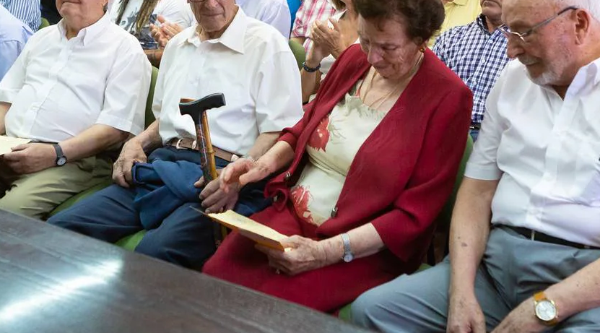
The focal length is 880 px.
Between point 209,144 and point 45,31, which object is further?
point 45,31

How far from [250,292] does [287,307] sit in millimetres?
74

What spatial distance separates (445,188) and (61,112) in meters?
1.39

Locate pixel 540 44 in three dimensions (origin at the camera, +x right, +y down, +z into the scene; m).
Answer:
(0.51, -0.26, 1.88)

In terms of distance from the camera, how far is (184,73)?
2735mm

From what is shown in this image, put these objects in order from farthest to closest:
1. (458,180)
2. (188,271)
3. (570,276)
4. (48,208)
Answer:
1. (48,208)
2. (458,180)
3. (570,276)
4. (188,271)

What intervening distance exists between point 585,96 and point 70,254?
113cm

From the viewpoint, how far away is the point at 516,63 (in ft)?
6.73

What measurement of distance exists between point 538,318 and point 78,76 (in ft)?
5.74

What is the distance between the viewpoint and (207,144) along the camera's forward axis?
2.34m

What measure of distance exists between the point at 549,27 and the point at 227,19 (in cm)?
114

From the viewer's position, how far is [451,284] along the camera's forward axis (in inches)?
77.0

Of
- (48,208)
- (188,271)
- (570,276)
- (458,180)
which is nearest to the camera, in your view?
(188,271)

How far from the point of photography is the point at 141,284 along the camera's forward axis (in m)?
1.39

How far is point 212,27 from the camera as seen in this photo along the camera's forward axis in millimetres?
2713

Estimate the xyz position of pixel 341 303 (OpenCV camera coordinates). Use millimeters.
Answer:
(96, 319, 2082)

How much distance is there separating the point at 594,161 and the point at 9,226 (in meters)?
1.19

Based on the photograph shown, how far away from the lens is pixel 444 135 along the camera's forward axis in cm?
211

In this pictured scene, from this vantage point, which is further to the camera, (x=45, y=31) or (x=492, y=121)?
(x=45, y=31)

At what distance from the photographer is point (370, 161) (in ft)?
7.00

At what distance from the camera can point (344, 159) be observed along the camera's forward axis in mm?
2250

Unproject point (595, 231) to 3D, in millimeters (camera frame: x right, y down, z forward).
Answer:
(610, 133, 1873)
